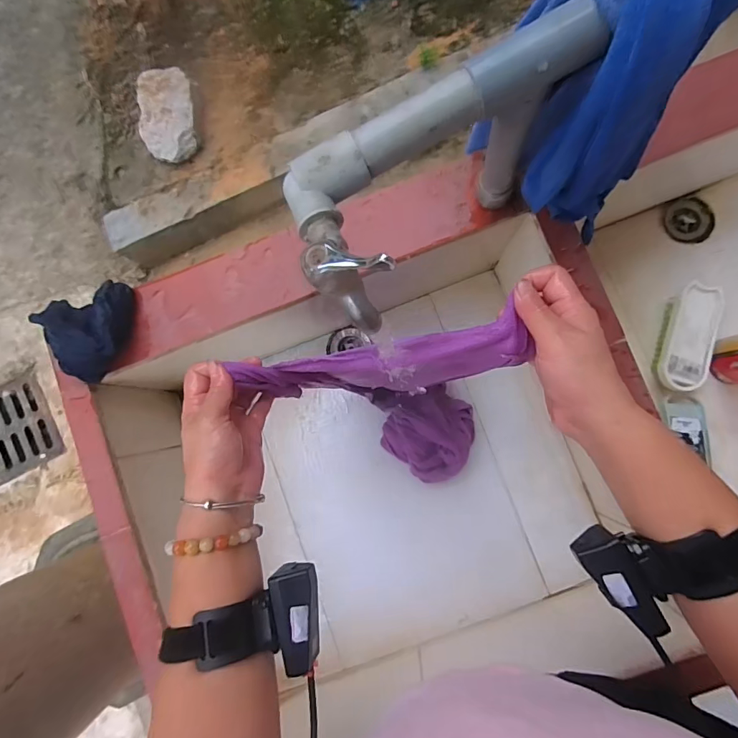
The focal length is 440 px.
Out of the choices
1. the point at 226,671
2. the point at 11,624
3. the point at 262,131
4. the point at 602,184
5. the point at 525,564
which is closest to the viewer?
the point at 226,671

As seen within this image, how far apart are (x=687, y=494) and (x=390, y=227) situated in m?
0.35

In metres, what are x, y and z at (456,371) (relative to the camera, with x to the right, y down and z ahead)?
(0.086, 0.002, 0.434)

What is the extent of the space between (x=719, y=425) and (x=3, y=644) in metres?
1.07

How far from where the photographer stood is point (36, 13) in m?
1.38

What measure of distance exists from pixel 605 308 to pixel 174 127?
138.7cm

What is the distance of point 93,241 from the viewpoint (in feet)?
5.10

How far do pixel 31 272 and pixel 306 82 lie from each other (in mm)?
1129

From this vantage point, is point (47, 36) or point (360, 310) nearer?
point (360, 310)

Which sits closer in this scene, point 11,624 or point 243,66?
point 11,624

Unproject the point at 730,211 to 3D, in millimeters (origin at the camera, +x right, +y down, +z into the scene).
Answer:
(511, -223, 627)

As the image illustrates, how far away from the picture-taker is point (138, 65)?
1.47 meters

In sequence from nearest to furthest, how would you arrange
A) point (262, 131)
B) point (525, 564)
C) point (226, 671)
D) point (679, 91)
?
1. point (226, 671)
2. point (679, 91)
3. point (525, 564)
4. point (262, 131)

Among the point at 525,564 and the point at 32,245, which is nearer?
the point at 525,564

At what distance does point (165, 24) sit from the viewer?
4.868ft

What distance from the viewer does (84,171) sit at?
153.4cm

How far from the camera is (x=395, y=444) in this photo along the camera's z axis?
0.60 metres

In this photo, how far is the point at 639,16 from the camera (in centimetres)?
25.4

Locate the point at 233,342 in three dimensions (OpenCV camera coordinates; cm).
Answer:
(-20.2, -4.0, 66.1)

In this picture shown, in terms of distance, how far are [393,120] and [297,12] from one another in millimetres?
1486

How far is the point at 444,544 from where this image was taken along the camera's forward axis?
62.6 centimetres

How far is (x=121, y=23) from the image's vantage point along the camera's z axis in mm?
1494

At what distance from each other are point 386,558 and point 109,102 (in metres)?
1.66
